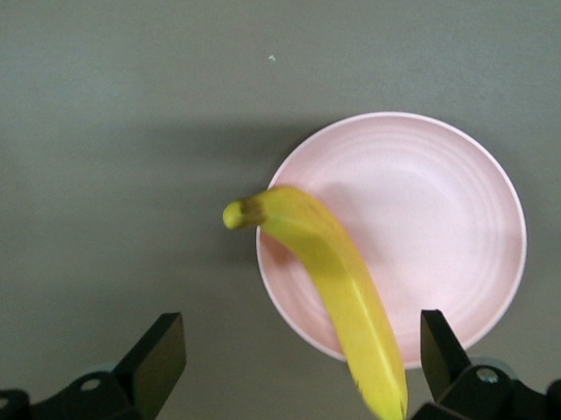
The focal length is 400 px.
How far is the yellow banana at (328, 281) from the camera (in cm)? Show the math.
True size ≈ 14.8 cm
Endpoints: (259, 193), (405, 379)
Size in the image = √((405 − 259)² + (379 − 193)²) = 236 px
Distance from the camera = focal length × true size ÷ size in the image = 400 × 14.8 ÷ 236 = 25.1 cm
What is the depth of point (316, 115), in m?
0.305
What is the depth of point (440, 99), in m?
0.295
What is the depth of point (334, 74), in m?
0.299
